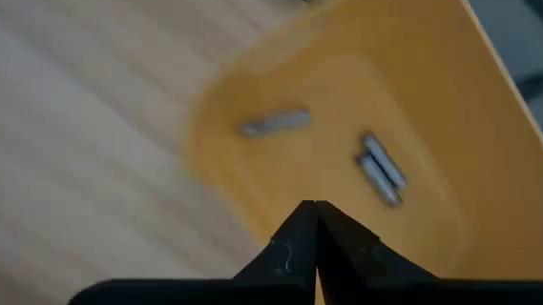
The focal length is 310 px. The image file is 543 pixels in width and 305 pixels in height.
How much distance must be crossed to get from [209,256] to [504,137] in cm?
18.5

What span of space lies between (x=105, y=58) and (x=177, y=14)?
5.1 centimetres

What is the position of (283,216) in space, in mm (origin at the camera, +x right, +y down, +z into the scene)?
(8, 43, 206)

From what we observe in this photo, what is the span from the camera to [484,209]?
0.642ft

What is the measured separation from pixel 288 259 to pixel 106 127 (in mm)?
170

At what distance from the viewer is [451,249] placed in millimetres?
216

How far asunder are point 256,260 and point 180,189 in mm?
144

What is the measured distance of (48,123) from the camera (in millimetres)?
189

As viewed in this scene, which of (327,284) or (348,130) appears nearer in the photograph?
(327,284)

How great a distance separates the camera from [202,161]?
19.9 cm

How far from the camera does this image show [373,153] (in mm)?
209

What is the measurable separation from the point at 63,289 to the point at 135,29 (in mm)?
166

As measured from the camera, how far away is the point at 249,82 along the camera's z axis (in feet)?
0.660

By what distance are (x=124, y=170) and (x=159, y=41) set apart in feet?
0.272

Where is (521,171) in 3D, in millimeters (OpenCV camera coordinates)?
(135, 10, 161)

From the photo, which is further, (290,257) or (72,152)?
(72,152)

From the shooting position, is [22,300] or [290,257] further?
[22,300]

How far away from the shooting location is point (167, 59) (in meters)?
0.197

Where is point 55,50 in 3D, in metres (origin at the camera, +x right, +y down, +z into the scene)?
(-0.128, -0.060, 0.189)

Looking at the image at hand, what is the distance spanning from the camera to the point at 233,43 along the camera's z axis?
0.202 metres

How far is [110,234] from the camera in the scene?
194 millimetres
